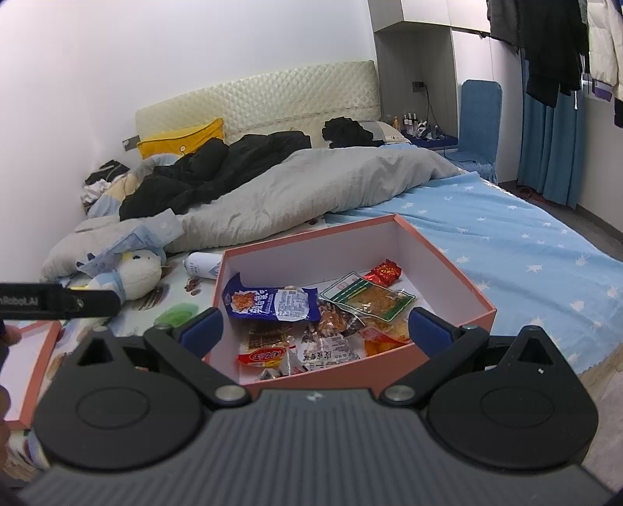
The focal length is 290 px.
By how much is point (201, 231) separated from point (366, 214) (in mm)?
454

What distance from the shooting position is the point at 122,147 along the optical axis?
1.844 m

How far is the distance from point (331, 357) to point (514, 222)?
0.619 meters

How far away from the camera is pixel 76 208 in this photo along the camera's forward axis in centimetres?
147.2

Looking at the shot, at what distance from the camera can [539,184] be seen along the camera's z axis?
177.6 cm

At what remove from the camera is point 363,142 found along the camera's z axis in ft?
4.812

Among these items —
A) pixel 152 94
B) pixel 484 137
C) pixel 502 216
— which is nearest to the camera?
pixel 502 216

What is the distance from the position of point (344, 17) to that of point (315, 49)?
0.355 metres

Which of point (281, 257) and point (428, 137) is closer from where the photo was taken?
point (281, 257)

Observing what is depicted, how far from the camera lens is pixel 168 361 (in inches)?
2.56

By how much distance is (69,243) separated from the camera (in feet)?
2.487

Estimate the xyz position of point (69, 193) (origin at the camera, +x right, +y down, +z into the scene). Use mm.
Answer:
(-1666, -321, 1405)

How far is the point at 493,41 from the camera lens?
1403mm

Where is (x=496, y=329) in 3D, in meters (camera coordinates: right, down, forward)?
(0.286, 0.141, 0.377)

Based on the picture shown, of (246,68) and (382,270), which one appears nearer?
(382,270)

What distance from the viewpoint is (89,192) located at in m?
1.543

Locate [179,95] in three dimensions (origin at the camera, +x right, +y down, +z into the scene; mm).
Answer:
(-972, -1034, 1709)

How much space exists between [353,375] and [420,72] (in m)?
2.301

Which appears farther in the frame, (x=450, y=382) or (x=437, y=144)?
(x=437, y=144)

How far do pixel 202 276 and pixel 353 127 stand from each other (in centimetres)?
119.5

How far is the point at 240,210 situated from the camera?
2.616 feet

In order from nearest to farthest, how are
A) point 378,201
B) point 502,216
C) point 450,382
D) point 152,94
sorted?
point 450,382
point 502,216
point 378,201
point 152,94

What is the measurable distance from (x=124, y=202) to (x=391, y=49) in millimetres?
2020
